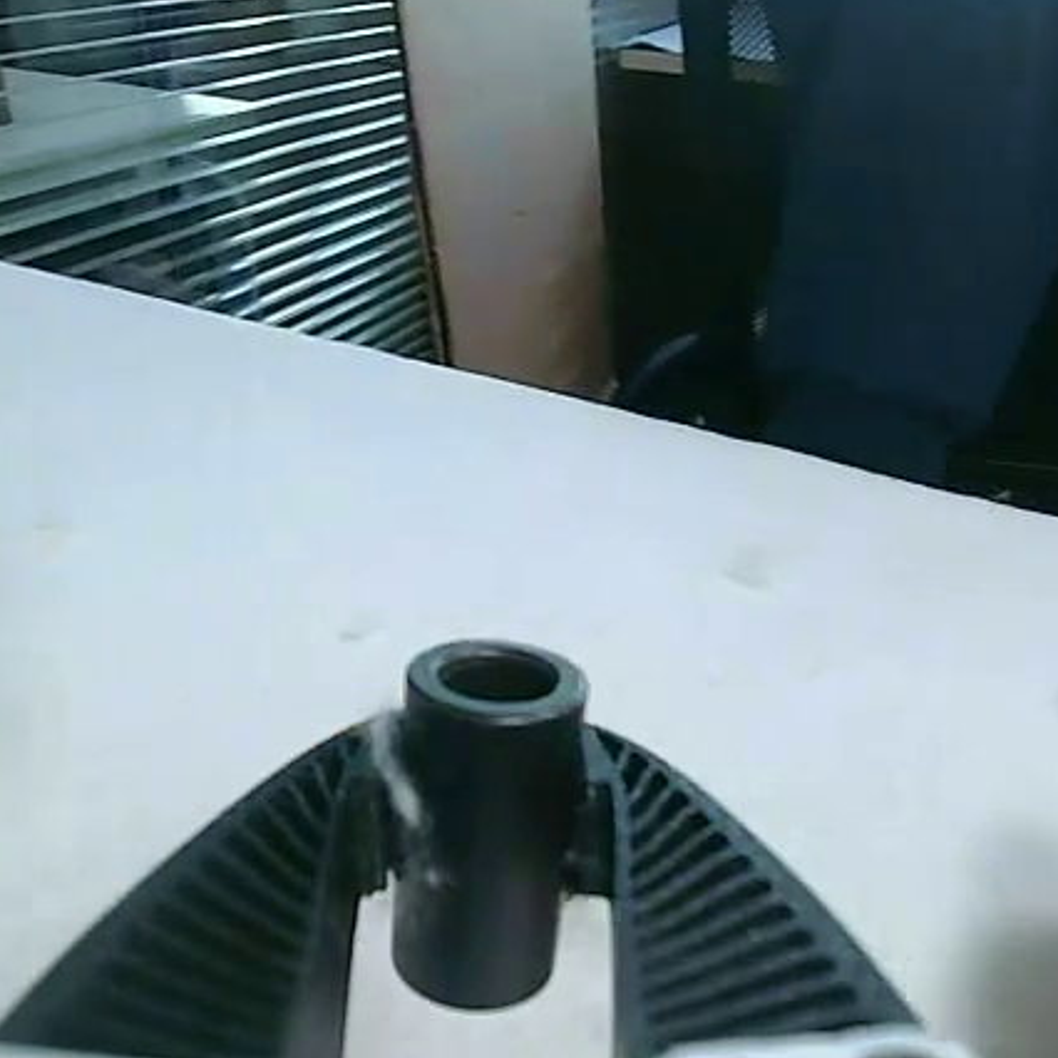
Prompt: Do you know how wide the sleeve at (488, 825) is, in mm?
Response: 20 mm

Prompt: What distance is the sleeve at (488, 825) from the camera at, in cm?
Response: 11.8 cm

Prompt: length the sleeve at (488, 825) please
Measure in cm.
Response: 4.2 cm

